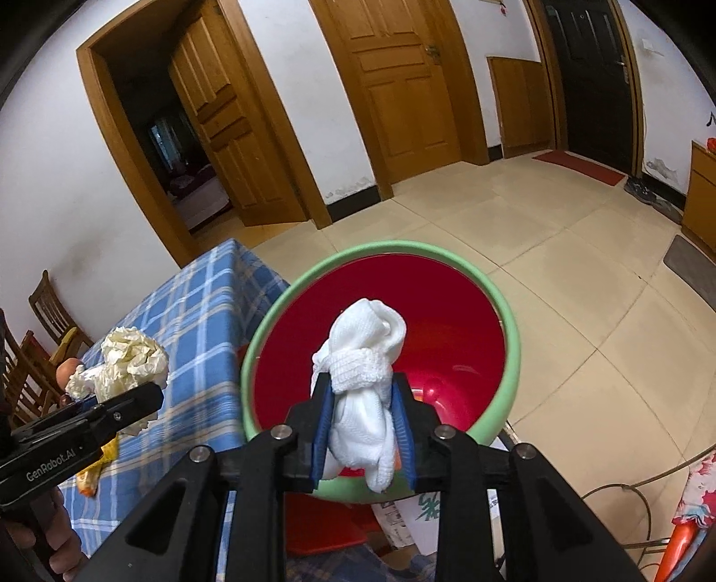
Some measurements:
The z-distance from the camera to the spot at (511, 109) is 149.2 cm.
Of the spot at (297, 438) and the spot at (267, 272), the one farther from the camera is the spot at (267, 272).
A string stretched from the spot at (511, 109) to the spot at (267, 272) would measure 229.2 cm.
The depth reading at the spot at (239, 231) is 223.4 cm.
